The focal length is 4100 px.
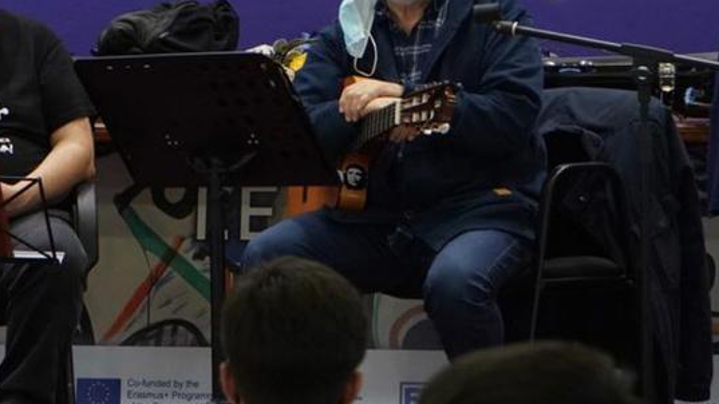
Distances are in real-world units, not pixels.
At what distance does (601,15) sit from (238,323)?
7131 millimetres

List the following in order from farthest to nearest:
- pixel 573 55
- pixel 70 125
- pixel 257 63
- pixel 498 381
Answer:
pixel 573 55, pixel 70 125, pixel 257 63, pixel 498 381

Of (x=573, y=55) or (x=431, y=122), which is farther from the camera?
(x=573, y=55)

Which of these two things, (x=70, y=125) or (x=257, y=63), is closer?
(x=257, y=63)

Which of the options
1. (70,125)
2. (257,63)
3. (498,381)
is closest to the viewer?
(498,381)

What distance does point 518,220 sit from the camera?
911 centimetres

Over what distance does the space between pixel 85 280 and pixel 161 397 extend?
3.56 feet

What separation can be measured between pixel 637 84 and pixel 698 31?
4381 millimetres

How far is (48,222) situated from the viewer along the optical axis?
875 centimetres

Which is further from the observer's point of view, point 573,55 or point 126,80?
point 573,55

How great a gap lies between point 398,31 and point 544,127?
1.39ft

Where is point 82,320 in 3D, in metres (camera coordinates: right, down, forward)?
(-0.72, 0.31, 10.61)

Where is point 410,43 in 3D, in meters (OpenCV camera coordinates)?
(0.12, -0.36, 9.33)

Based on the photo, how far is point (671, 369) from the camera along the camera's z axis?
30.0ft

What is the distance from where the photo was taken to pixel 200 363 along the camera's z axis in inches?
411

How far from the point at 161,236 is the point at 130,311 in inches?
8.4

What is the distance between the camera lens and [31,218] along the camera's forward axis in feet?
31.0

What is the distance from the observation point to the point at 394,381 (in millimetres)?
10229

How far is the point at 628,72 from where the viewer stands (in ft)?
34.0

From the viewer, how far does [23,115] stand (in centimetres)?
980

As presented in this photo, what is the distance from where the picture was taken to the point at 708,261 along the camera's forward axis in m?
10.4

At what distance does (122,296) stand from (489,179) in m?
1.77

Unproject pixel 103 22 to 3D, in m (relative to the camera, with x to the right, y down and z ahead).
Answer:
(-0.78, -0.55, 12.51)
